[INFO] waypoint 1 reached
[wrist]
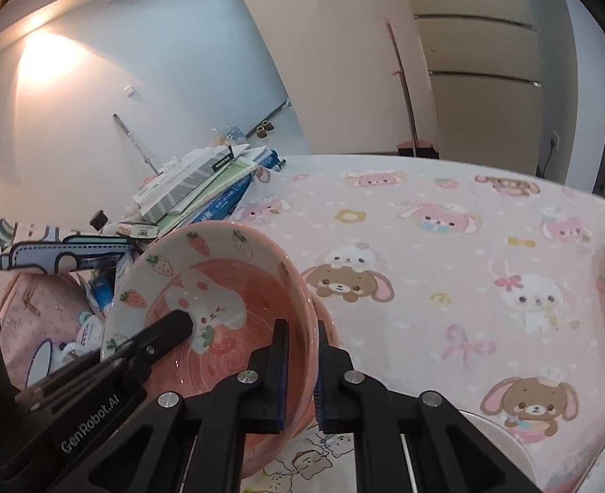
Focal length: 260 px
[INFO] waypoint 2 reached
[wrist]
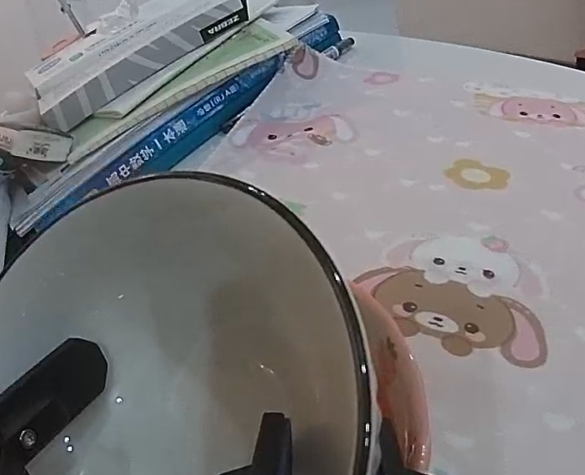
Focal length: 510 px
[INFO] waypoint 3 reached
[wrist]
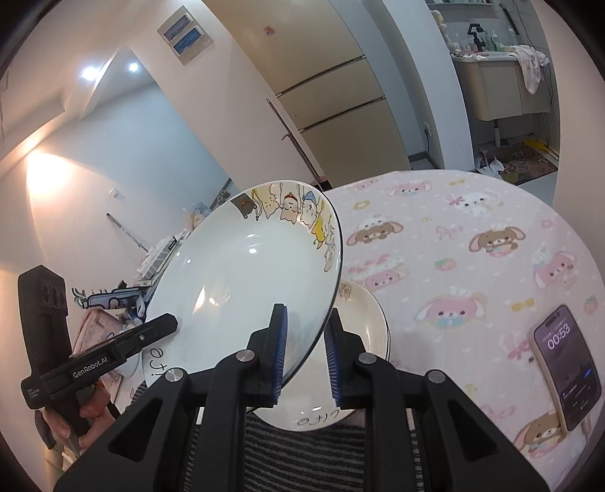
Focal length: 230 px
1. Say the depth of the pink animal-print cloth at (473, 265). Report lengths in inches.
Roughly 9.6 inches.
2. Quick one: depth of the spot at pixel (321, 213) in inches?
Roughly 5.8 inches.
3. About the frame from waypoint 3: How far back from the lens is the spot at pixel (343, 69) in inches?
Roughly 34.1 inches.
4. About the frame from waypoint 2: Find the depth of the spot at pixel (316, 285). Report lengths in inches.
Roughly 4.3 inches.
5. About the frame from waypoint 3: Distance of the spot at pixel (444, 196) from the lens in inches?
Roughly 13.6 inches.
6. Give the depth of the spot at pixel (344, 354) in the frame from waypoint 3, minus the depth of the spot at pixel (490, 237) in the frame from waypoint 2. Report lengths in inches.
-6.2 inches.
